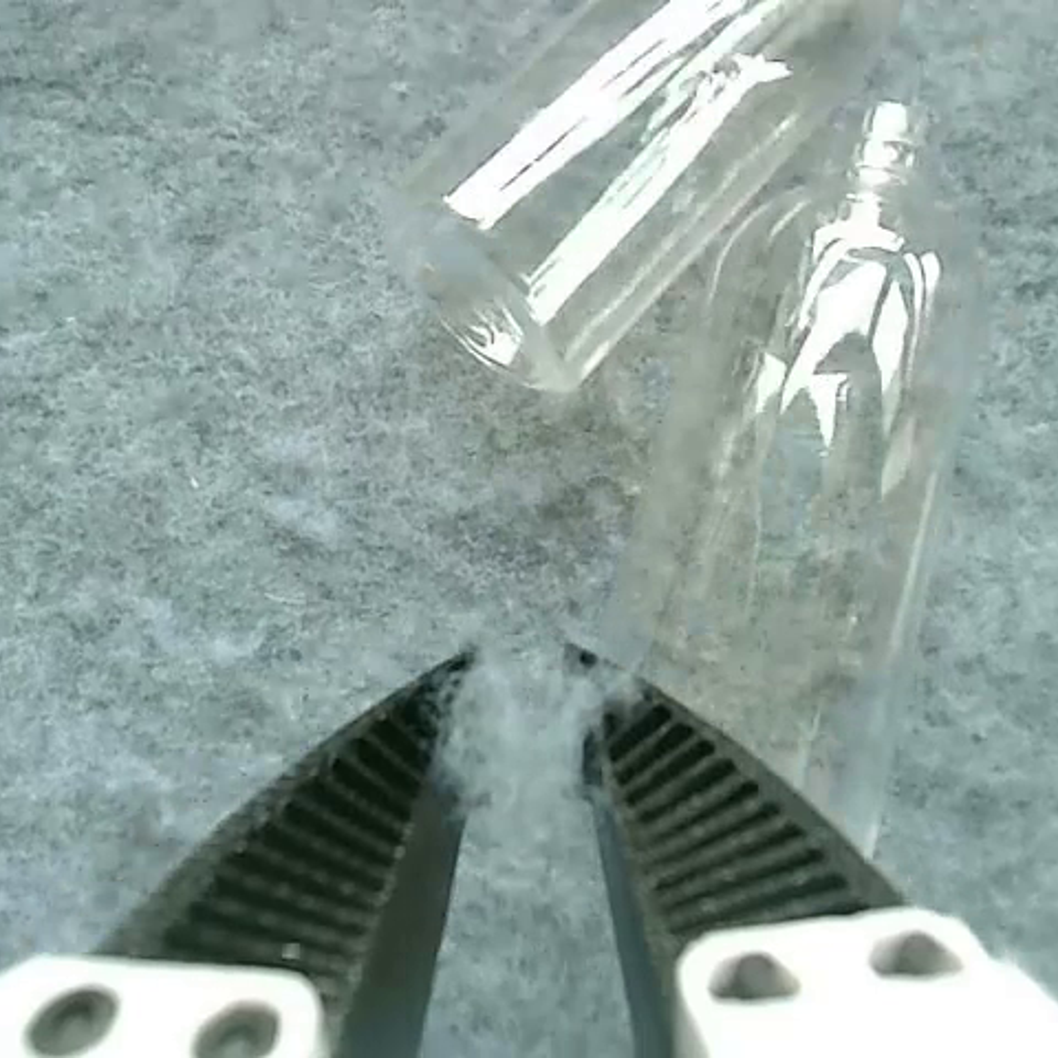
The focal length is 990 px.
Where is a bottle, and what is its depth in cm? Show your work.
Pixel: (774, 571)
Edges: (661, 429), (941, 489)
Size in pixels = √((941 - 661)² + (489 - 429)²) = 286 px
Real size ≈ 4.8 cm
Distance from the camera = focal length × real size / size in pixels = 990 × 4.8 / 286 = 16.6 cm
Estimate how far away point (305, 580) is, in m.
0.165
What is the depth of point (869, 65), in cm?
19.0
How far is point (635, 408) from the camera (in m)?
0.172
